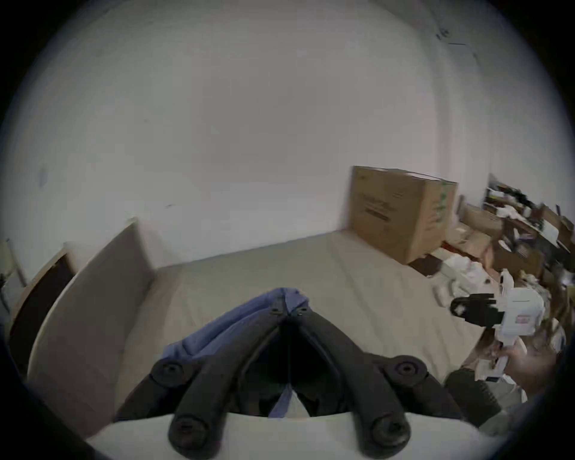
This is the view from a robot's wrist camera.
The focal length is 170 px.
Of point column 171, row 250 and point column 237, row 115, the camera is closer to point column 237, row 115.
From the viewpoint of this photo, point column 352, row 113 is 39.3 inches away.
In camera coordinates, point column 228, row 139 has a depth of 32.8 inches.
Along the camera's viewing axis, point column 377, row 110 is 40.9 inches out.
